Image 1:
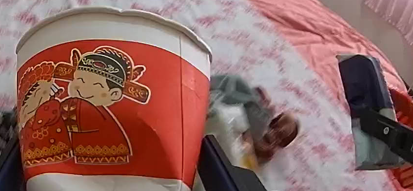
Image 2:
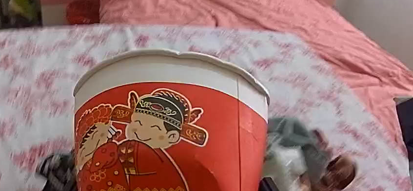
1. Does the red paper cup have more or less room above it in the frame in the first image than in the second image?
Less.
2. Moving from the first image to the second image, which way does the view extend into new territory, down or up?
Up.
